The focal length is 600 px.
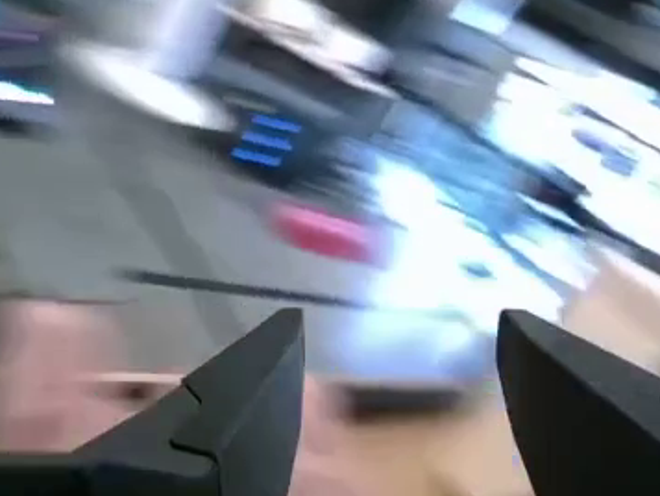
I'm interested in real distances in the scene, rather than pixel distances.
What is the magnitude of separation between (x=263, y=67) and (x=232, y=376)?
3.602 metres

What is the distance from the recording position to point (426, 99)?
150.01 inches

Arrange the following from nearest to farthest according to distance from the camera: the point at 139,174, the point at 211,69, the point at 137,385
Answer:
1. the point at 137,385
2. the point at 139,174
3. the point at 211,69

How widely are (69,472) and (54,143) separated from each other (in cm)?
269.8

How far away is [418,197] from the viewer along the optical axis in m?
3.899

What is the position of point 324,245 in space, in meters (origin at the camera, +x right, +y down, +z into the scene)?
(-0.026, -0.016, 3.206)

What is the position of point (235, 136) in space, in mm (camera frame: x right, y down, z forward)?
(-554, -664, 3546)

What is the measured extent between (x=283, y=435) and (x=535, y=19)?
4.207 meters

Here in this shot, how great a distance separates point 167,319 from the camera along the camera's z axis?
6.230ft

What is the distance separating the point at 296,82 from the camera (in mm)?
3514

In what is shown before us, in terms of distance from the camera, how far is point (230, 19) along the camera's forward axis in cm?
341.5

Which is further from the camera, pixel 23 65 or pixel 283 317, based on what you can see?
pixel 23 65

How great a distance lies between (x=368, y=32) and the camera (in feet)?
12.022

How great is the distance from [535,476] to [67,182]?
2414 millimetres

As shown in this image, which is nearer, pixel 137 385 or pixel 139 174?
pixel 137 385

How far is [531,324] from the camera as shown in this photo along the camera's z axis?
94mm

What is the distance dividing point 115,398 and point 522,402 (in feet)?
0.719

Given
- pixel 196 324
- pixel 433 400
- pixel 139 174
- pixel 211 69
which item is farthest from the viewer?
pixel 211 69

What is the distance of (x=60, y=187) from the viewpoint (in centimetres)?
219.3

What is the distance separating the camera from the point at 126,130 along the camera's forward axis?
2985mm

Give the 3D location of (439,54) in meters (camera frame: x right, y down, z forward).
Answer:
(0.693, -1.224, 3.747)

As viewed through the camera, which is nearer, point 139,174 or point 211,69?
point 139,174

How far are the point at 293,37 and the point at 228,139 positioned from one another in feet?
2.304
